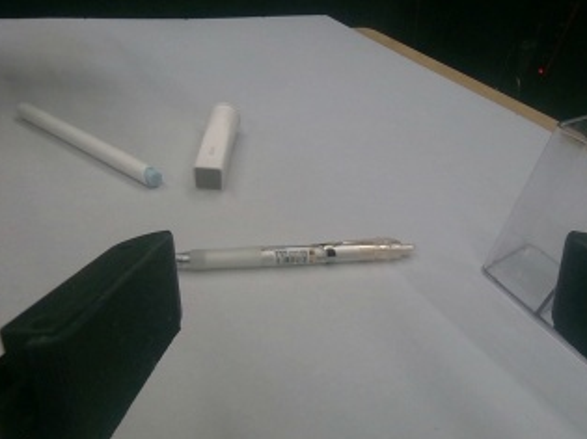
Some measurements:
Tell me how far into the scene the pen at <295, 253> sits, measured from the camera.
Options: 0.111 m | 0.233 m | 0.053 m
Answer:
0.233 m
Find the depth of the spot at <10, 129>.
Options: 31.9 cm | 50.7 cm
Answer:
31.9 cm
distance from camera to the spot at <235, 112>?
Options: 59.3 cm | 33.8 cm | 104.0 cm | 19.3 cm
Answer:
33.8 cm
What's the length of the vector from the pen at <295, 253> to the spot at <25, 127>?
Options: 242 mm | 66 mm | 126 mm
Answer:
242 mm
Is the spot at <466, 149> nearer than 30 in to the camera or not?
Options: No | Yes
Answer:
Yes
